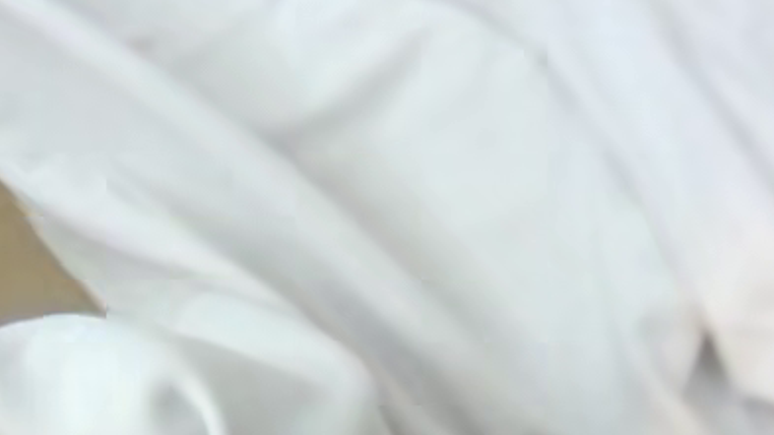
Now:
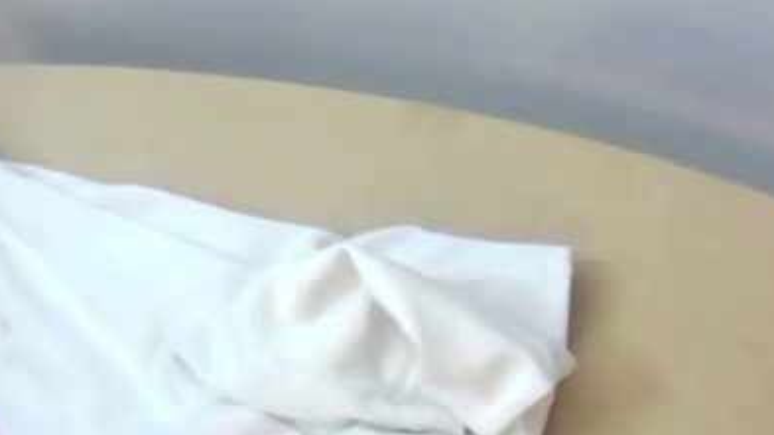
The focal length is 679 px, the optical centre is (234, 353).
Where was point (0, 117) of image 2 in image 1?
out of view
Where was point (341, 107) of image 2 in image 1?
out of view
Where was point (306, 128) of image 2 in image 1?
out of view
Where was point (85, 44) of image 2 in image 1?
out of view
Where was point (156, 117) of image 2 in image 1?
out of view
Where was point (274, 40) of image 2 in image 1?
out of view
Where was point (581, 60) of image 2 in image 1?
out of view
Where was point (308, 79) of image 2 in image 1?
out of view
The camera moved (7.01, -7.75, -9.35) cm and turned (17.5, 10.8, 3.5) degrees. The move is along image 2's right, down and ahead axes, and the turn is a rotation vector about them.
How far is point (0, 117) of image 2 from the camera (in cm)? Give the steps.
In image 1: out of view, so can't triangulate
Estimated depth ≈ 64.4 cm
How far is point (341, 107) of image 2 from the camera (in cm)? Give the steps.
In image 1: out of view, so can't triangulate
Estimated depth ≈ 46.0 cm
